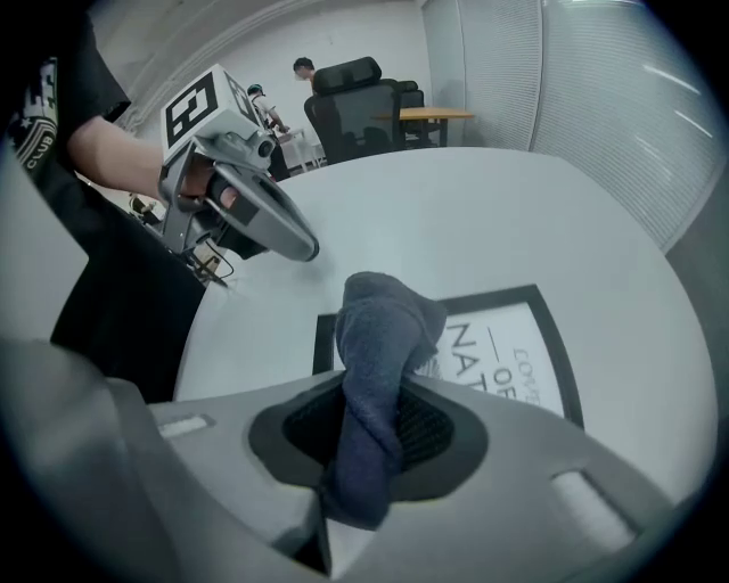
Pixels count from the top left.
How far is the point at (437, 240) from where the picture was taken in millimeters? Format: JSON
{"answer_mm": 186}
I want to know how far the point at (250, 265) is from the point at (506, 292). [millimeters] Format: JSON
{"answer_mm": 329}
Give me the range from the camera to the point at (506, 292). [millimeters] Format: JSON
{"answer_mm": 131}
